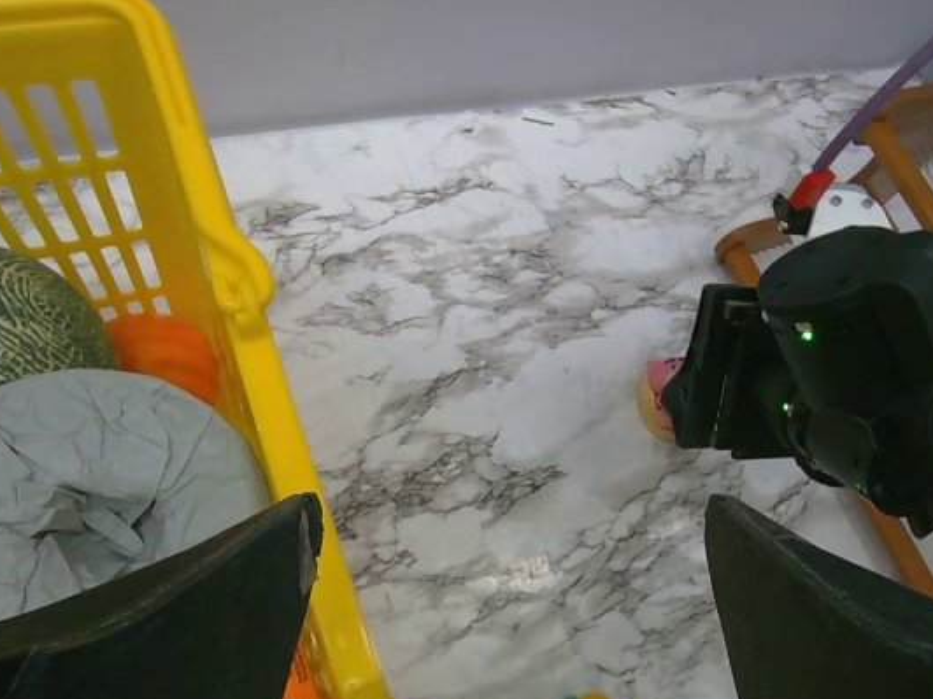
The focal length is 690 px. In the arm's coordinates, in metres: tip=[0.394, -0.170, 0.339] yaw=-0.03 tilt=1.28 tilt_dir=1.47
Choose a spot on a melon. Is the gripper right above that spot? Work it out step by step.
Melon: at (34, 324)
Spot straight below the gripper: (413, 646)
Error right in the image: about -0.180 m
Error up in the image: about 0.113 m
Image right, in the arm's axes = (cos(yaw), sin(yaw)) = (cos(-0.03), sin(-0.03)) = (1.000, -0.030)
Image up, in the arm's axes = (-sin(yaw), cos(yaw)) = (0.030, 1.000)
Move = error right * image right + error up * image up = -0.180 * (1.000, -0.030) + 0.113 * (0.030, 1.000) = (-0.177, 0.118) m
New position = tip + move = (0.394, -0.170) + (-0.177, 0.118) = (0.217, -0.052) m
Length of the move = sqrt((-0.177)^2 + 0.118^2) = 0.213 m
Lined up (within 0.02 m)? 0.213 >= 0.02, so no
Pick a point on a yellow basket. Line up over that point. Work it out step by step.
Yellow basket: at (76, 74)
Spot straight below the gripper: (413, 646)
Error right in the image: about -0.165 m
Error up in the image: about 0.198 m
Image right, in the arm's axes = (cos(yaw), sin(yaw)) = (cos(-0.03), sin(-0.03)) = (1.000, -0.030)
Image up, in the arm's axes = (-sin(yaw), cos(yaw)) = (0.030, 1.000)
Move = error right * image right + error up * image up = -0.165 * (1.000, -0.030) + 0.198 * (0.030, 1.000) = (-0.159, 0.203) m
New position = tip + move = (0.394, -0.170) + (-0.159, 0.203) = (0.235, 0.033) m
Length of the move = sqrt((-0.159)^2 + 0.203^2) = 0.258 m
Lined up before moving (within 0.02 m)? 0.258 >= 0.02, so no
